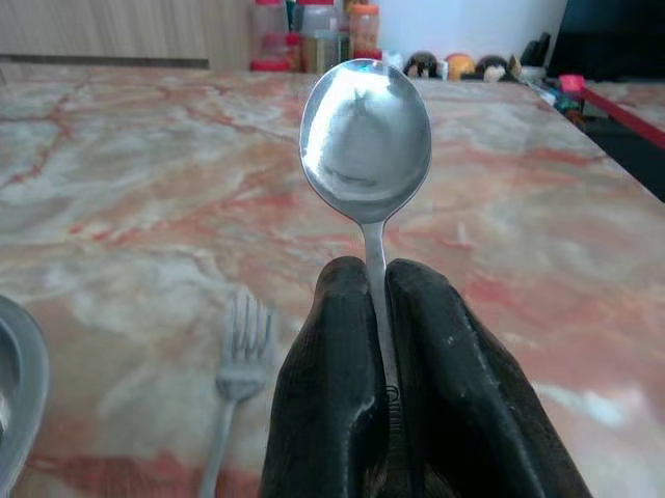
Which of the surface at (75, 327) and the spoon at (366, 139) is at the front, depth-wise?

spoon at (366, 139)

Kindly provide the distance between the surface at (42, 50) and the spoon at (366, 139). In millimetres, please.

1136

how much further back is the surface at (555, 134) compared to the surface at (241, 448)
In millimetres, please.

333

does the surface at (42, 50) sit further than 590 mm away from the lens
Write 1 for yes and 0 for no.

1

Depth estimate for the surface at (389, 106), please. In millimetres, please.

128

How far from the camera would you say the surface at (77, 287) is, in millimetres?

243

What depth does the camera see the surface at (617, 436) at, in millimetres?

167

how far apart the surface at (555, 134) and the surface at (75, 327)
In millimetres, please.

516

